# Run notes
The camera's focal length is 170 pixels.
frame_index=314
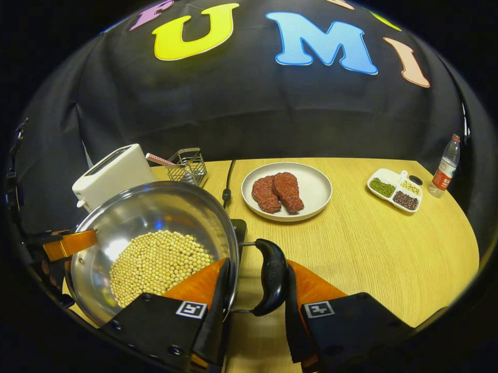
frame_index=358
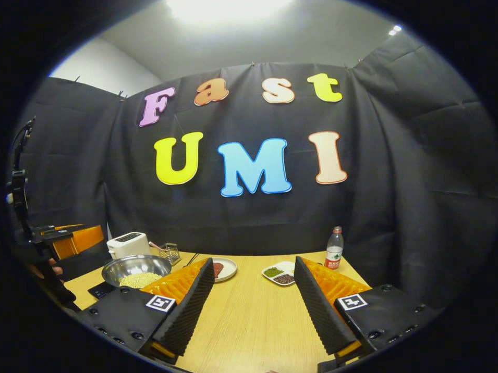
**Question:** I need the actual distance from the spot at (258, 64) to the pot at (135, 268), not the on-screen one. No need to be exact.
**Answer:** ~1537 mm

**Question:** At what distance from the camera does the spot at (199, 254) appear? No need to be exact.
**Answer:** ~811 mm

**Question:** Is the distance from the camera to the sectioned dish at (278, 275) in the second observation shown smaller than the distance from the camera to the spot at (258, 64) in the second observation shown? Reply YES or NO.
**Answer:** YES

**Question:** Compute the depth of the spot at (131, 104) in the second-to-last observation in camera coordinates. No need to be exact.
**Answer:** ~435 mm

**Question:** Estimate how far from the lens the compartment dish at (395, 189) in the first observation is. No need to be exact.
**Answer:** ~314 mm

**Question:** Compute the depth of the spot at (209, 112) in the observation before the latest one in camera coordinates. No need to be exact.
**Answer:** ~484 mm

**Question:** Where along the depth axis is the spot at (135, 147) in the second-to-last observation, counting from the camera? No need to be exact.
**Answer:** ~349 mm

